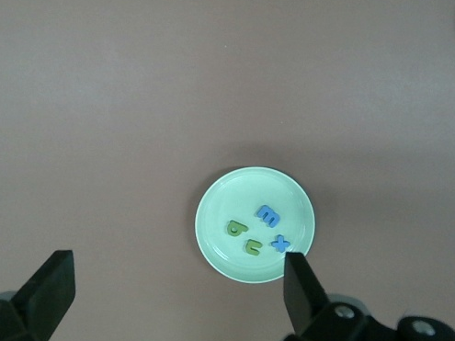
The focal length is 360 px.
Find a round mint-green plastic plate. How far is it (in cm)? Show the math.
Pixel: (255, 215)
Opposite edges: (210, 264), (297, 183)
Size in pixels = √((297 - 210)² + (264 - 183)²) = 119 px
Actual size ≈ 20.1 cm
Depth = focal length × actual size / size in pixels = 360 × 20.1 / 119 = 60.8 cm
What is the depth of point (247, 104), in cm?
60.8
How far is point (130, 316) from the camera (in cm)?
63.4
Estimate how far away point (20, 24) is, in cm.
59.6
